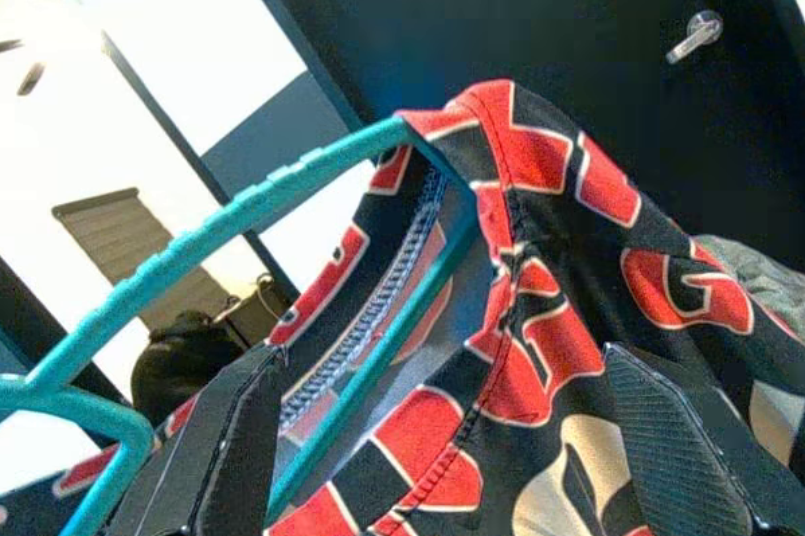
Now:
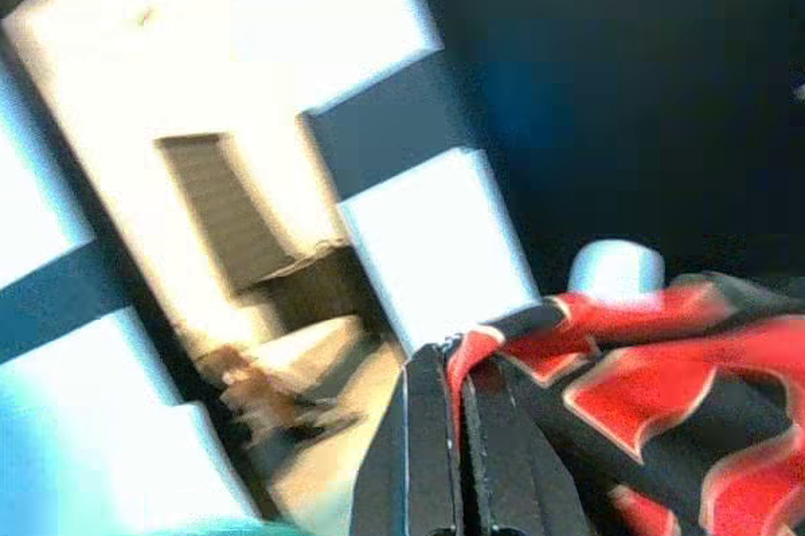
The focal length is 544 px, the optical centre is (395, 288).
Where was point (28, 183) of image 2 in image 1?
out of view
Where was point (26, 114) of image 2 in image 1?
out of view
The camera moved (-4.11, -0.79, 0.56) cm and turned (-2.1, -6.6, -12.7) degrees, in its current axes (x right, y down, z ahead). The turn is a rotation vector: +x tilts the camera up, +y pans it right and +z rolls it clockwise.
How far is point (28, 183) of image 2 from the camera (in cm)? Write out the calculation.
Match in image 1: out of view, so can't triangulate
Depth by eye ≈ 94.2 cm
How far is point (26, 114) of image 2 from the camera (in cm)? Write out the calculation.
Match in image 1: out of view, so can't triangulate
Depth by eye ≈ 95.6 cm
